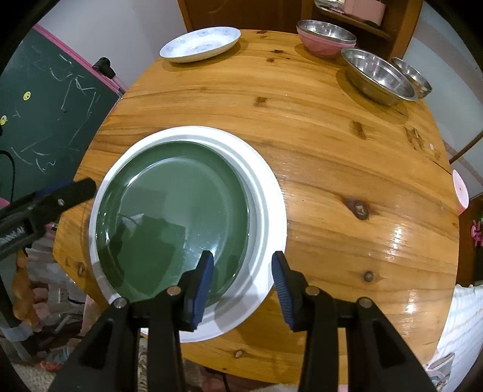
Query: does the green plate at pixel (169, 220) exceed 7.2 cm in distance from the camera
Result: Yes
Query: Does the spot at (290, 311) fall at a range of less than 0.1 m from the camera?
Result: Yes
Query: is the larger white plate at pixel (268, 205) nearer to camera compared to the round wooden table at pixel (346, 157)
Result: Yes
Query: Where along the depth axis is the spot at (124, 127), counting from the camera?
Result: 23.5 cm
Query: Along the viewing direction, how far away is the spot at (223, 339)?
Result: 14.2 cm
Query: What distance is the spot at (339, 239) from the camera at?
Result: 15.9 cm
